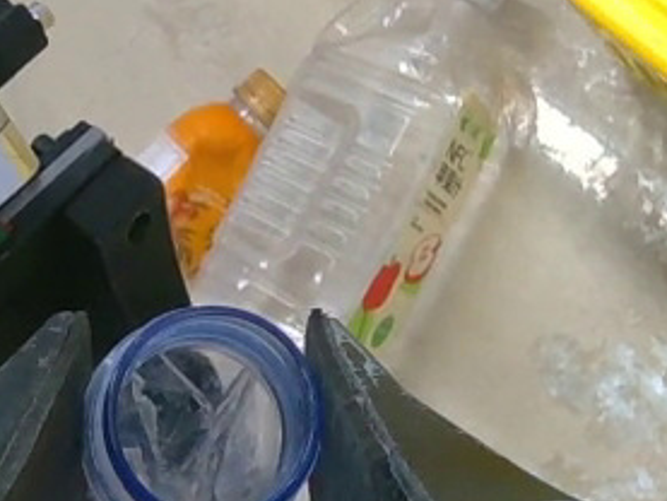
Q1. Is the point at (172, 210) nearer than 20 cm to the camera or not?
A1. No

Q2. Estimate the camera's range to the point at (535, 42). Answer in centimetres. Digits only.
A2. 47.4

Q3. What's the camera depth reading for the point at (340, 160) (centimetres)? Digits only.
A3. 41.7

